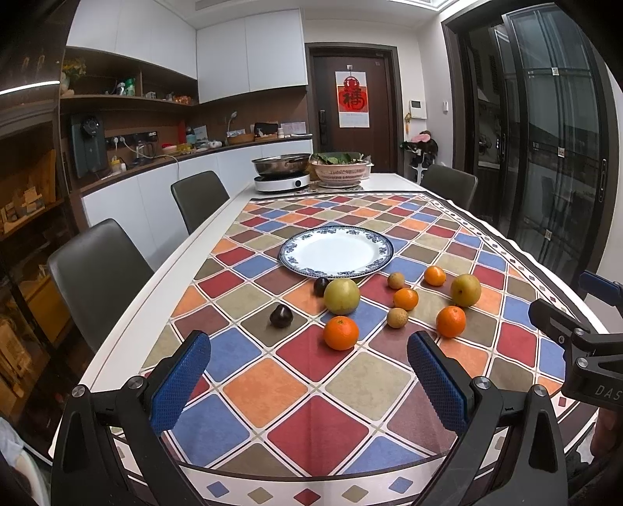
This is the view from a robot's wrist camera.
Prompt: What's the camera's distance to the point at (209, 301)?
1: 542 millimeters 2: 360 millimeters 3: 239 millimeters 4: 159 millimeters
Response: 2: 360 millimeters

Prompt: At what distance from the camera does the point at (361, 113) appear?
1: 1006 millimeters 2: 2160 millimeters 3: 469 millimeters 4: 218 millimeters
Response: 2: 2160 millimeters

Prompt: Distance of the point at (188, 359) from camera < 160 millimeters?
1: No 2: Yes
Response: 2: Yes

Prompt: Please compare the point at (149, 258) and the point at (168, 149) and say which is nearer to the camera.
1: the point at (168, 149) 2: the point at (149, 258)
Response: 2: the point at (149, 258)

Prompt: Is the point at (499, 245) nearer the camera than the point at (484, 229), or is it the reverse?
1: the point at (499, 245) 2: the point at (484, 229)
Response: 1: the point at (499, 245)

